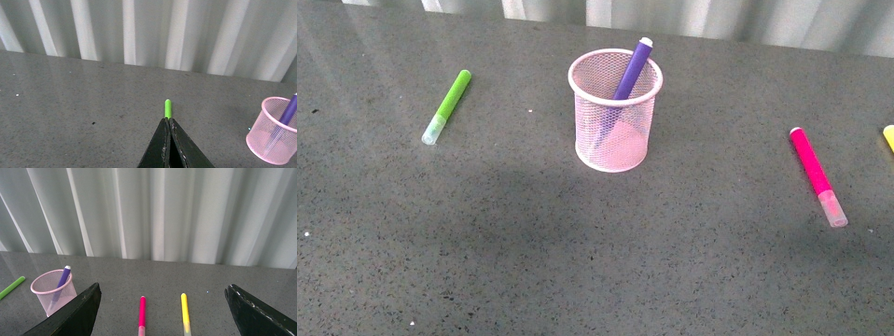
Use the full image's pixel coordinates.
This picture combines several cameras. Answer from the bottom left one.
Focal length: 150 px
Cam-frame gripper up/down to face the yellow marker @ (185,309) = Down
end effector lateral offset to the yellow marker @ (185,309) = Right: 8.4 cm
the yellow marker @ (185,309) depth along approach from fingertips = 19.7 cm
